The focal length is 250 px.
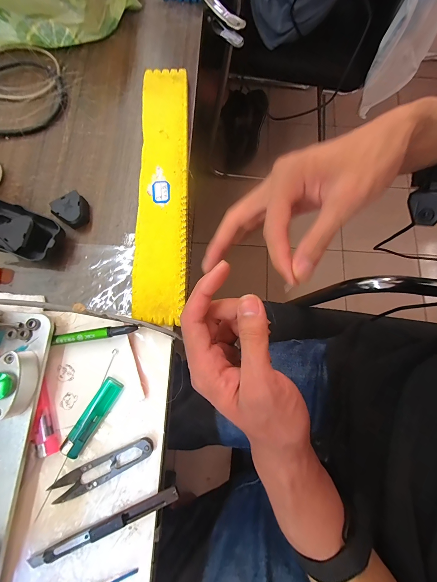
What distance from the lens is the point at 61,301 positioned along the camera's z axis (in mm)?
286

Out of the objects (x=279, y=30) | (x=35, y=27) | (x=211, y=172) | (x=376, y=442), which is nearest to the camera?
(x=376, y=442)

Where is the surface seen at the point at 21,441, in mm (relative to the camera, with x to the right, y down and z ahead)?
(-184, 141, 238)

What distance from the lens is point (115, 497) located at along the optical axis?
0.245 metres

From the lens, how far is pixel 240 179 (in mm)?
1099

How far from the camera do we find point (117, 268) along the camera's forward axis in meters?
0.300

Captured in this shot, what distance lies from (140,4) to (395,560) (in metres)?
0.761

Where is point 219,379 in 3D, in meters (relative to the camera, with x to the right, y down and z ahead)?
(0.001, 0.058, 0.166)

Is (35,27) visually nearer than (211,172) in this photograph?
Yes

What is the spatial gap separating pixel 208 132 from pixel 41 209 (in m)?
0.836

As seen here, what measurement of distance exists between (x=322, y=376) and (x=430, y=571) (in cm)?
19.1

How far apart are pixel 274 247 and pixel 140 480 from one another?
257 mm

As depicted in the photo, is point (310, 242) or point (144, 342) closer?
point (310, 242)

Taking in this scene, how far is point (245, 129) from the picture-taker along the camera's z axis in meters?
1.046

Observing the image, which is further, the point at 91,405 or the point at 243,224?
the point at 91,405

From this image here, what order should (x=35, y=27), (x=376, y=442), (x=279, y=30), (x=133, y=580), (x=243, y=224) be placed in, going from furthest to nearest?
1. (x=279, y=30)
2. (x=35, y=27)
3. (x=376, y=442)
4. (x=133, y=580)
5. (x=243, y=224)

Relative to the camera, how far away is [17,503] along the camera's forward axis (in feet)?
0.758

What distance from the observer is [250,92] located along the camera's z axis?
3.167ft

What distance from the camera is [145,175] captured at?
31.3 centimetres

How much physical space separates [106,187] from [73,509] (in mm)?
351

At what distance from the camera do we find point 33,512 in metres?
0.241

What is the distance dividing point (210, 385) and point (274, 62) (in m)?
0.851

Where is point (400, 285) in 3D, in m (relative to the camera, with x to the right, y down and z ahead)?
(0.245, -0.007, 0.343)
